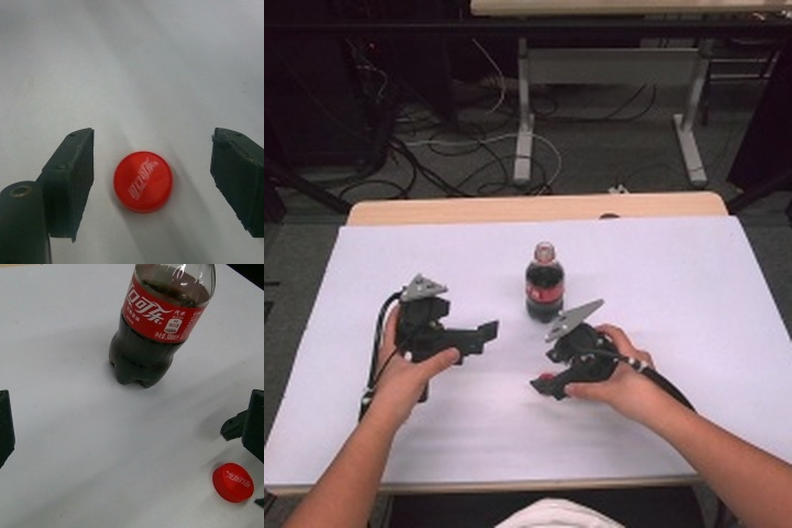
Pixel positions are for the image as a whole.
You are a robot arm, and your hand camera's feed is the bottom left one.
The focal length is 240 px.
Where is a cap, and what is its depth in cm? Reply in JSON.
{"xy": [232, 482], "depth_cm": 19.0}
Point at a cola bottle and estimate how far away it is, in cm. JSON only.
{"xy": [159, 318], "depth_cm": 17.4}
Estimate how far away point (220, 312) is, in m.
0.377
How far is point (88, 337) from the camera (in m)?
0.268
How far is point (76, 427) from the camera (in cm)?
19.9
